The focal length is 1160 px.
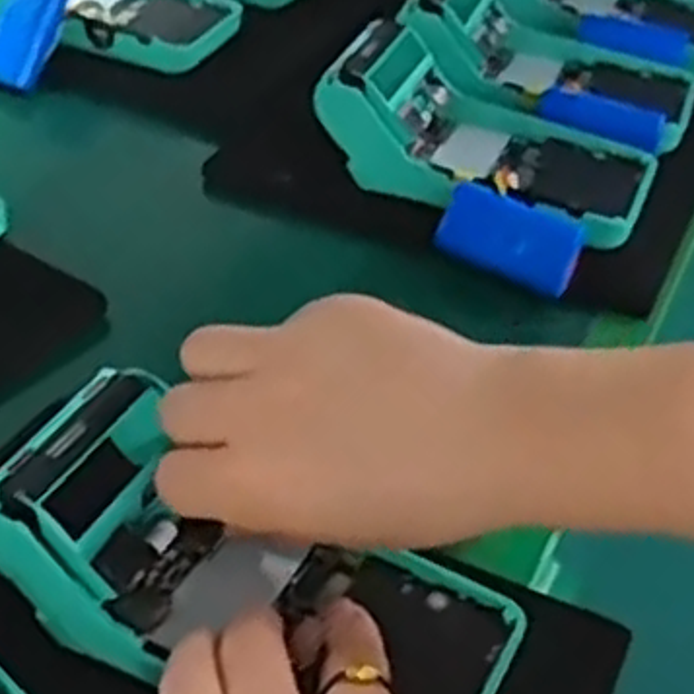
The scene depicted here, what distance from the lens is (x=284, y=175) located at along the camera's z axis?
62.8 centimetres

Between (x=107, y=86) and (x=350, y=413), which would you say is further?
(x=107, y=86)

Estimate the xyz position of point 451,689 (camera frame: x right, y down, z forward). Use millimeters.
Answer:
(33, 108, 369)

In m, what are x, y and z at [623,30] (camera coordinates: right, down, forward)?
(0.170, -0.195, 0.697)

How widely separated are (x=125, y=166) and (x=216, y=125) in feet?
0.196

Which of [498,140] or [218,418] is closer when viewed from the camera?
[218,418]

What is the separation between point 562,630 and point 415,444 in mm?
110

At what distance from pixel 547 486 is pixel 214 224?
322 millimetres

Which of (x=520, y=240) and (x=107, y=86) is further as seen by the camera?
(x=107, y=86)

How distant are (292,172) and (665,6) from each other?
295mm

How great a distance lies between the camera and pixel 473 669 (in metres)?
0.375

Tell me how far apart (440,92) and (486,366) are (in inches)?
12.72

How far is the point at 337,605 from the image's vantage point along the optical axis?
394 millimetres

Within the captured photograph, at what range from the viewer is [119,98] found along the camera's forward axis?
0.683 m

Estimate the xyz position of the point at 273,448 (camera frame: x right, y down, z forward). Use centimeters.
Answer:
(-2.2, 3.0, 34.9)

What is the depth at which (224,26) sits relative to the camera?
718 millimetres

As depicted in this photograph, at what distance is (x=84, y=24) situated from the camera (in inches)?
27.26

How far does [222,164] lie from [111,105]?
85mm

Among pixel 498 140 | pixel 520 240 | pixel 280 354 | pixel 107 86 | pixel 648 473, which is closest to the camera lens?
pixel 648 473

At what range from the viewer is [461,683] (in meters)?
0.371

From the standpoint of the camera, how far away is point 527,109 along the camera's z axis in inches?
24.98

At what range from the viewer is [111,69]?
69.8 centimetres

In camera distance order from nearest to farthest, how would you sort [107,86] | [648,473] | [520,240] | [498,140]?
[648,473]
[520,240]
[498,140]
[107,86]
